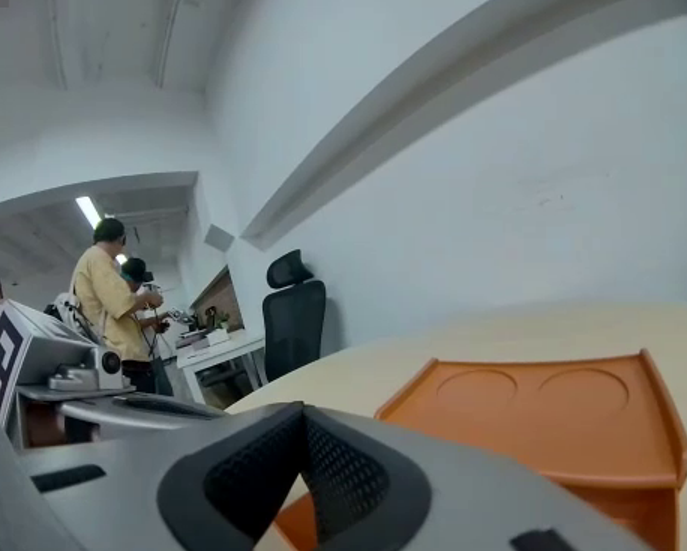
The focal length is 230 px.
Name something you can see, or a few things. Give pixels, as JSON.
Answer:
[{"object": "box", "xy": [542, 410]}]

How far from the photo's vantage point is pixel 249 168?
119.8 cm

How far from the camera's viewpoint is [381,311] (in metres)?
0.968

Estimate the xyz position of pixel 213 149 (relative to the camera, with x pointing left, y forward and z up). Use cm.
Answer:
(98.9, 147.7, 102.8)

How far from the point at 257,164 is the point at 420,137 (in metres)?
0.865

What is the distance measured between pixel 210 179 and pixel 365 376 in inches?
66.09

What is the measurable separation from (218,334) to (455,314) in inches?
53.87

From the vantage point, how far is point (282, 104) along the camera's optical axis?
87.3 cm

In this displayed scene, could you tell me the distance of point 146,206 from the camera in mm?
2270

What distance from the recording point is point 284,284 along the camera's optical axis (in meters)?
1.228

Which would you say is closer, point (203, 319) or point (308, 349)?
point (308, 349)

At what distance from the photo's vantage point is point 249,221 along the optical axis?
1321 mm

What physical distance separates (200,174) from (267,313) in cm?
116.2

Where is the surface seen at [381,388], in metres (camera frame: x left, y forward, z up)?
(-0.079, 0.410, -0.215)

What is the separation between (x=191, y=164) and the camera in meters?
1.349

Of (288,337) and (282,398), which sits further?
(288,337)

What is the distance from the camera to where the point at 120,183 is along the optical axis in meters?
1.076

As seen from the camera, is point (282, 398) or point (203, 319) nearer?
point (282, 398)
